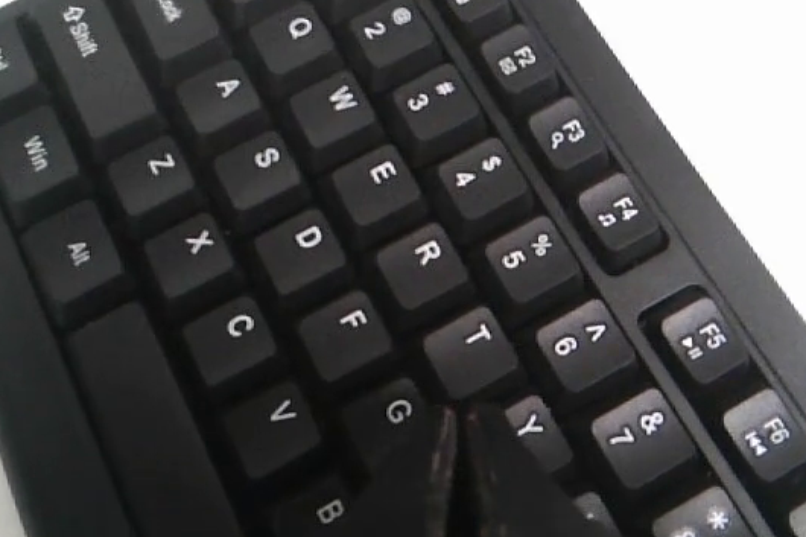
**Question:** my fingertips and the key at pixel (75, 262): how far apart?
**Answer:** 8.7 centimeters

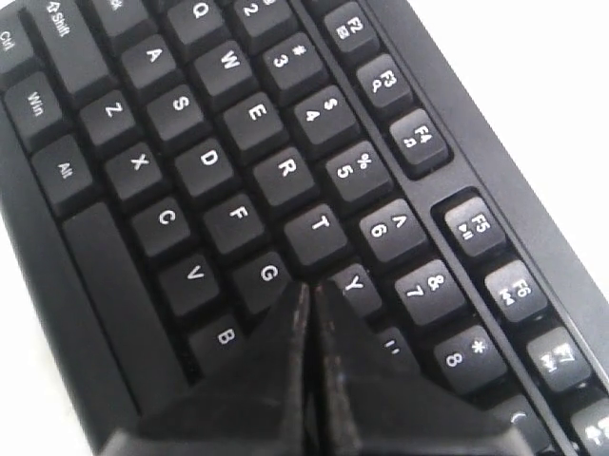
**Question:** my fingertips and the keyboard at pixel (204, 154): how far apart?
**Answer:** 6.1 centimeters

